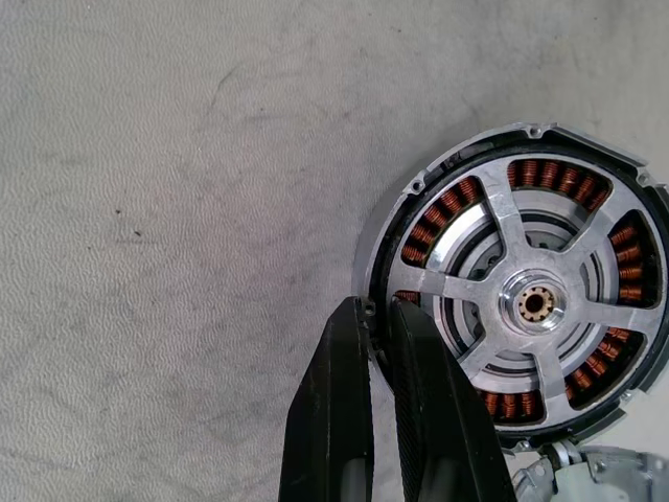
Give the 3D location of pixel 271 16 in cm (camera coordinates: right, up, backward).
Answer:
(-1.7, 6.7, -11.7)

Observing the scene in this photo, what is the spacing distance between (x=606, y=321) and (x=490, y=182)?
46mm

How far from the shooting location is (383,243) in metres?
0.104

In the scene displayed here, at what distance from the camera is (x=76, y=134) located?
0.337ft

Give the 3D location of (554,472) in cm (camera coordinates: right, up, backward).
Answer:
(5.6, -5.5, -10.1)

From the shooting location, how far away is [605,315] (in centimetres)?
10.2

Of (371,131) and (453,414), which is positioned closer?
(453,414)

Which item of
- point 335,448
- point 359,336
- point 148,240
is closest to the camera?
point 335,448

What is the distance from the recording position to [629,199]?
0.099 metres

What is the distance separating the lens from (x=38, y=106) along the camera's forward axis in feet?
0.327

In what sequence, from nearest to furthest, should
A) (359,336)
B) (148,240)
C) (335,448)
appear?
(335,448), (359,336), (148,240)

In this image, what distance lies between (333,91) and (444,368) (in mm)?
89

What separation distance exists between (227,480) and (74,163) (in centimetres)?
9.7

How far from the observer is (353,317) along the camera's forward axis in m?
0.087

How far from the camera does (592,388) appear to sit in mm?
107

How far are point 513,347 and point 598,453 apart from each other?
0.112 ft

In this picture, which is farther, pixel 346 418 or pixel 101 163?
pixel 101 163

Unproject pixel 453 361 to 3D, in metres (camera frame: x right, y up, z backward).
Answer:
(0.023, -0.020, -0.075)

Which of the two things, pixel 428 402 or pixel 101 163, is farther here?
pixel 101 163

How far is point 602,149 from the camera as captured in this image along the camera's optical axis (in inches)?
3.96

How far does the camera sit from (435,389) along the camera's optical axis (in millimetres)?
69

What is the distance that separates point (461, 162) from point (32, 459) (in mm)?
129
